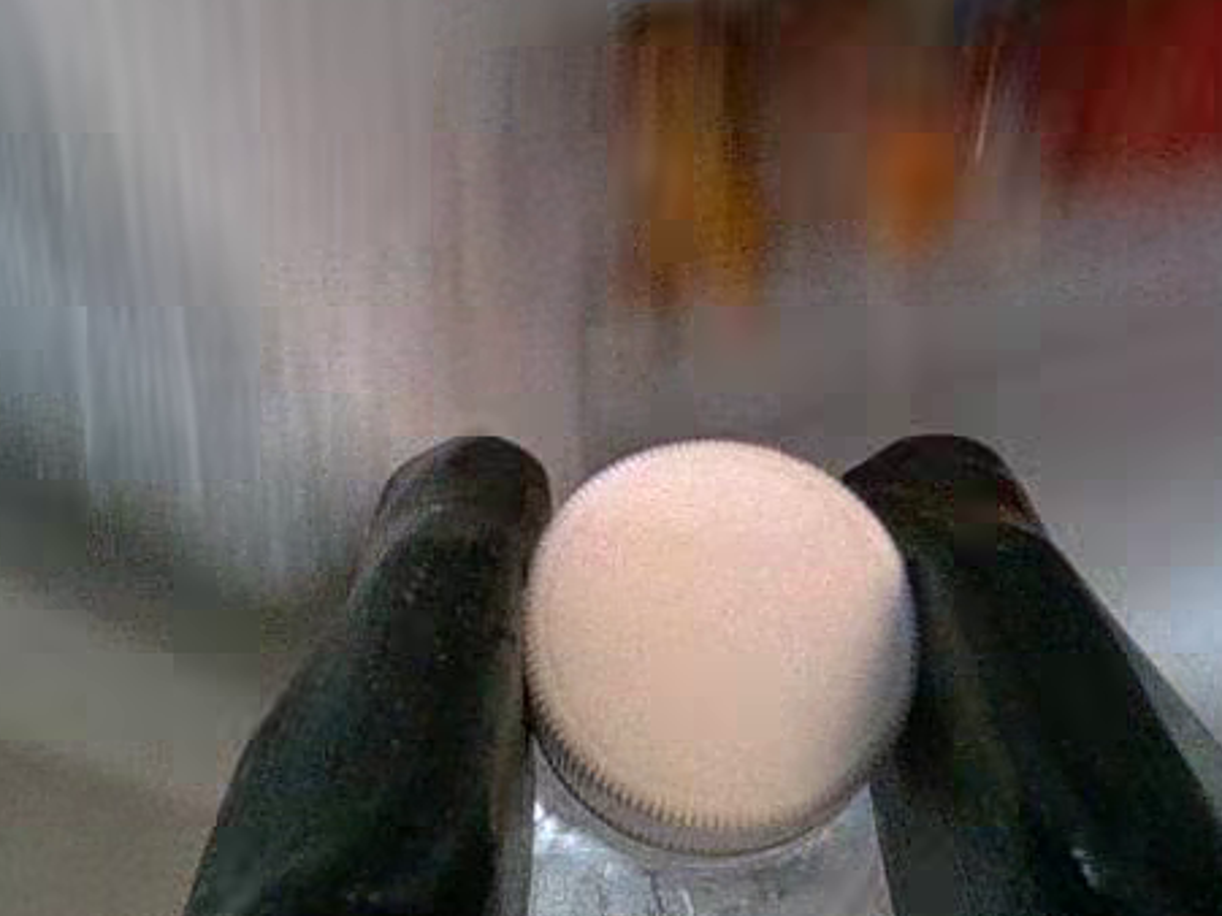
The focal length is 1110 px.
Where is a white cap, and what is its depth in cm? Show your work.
Pixel: (719, 592)
Edges: (719, 443), (719, 852)
Span in pixels = 852 - 443 = 409 px
Real span: about 2.9 cm
Depth = focal length * real span / span in pixels = 1110 * 2.9 / 409 = 7.9 cm
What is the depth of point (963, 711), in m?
0.067
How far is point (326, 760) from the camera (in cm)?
6.1
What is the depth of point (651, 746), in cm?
7.4
